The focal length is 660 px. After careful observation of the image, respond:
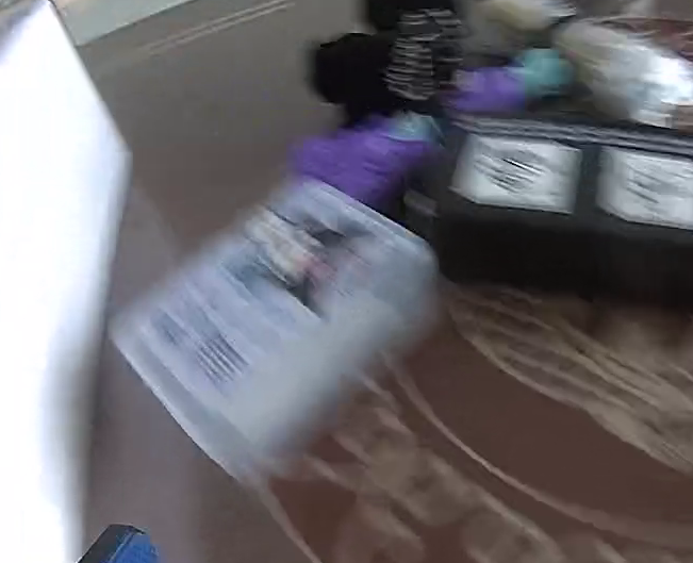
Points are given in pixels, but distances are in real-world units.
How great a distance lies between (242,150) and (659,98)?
0.620 feet

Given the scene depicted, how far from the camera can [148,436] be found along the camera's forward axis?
21.5cm

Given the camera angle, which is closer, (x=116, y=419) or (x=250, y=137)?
(x=116, y=419)

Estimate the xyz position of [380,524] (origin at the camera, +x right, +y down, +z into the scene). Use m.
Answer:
(0.009, 0.068, 0.176)

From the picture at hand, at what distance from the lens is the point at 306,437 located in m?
0.20

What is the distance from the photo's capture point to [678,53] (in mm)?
292

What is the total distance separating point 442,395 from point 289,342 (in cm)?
5.1

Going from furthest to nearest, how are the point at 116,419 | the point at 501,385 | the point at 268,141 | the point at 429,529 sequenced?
the point at 268,141, the point at 116,419, the point at 501,385, the point at 429,529

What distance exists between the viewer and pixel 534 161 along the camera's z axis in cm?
20.6

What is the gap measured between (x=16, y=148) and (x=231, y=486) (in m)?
0.15

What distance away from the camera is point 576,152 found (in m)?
0.20

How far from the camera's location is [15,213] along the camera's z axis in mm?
224

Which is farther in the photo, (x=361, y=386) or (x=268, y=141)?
(x=268, y=141)

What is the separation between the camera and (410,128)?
256 millimetres

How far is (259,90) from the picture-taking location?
34.4cm

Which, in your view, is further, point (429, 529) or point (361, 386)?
point (361, 386)

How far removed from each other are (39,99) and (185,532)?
7.46 inches

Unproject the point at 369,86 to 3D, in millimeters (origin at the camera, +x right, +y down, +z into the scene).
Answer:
(9, -83, 270)

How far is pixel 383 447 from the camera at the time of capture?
0.19 m

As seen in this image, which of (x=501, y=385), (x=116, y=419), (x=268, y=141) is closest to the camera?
(x=501, y=385)

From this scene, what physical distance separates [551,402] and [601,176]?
74 mm

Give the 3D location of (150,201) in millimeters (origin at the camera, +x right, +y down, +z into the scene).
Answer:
(-93, -39, 302)

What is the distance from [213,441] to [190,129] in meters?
0.21
